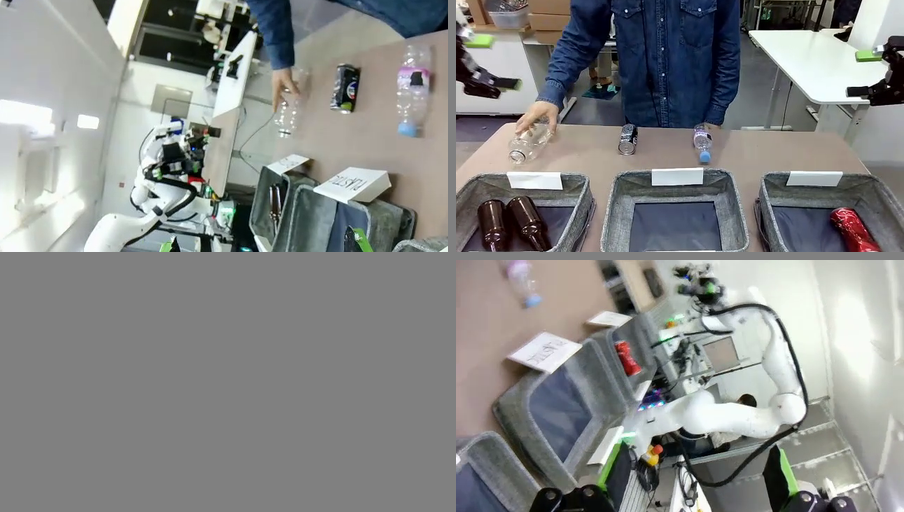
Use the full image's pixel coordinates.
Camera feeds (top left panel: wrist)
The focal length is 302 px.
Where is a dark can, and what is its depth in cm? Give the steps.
Location: (345, 88)
Edge pixels: (334, 86), (358, 91)
Span in pixels = √((358 - 334)² + (91 - 86)²) = 25 px
Actual span ≈ 5.7 cm
Depth = focal length × actual span / span in pixels = 302 × 5.7 / 25 = 68.9 cm
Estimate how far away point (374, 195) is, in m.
0.487
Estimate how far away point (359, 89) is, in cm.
65.5
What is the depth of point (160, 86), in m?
4.586
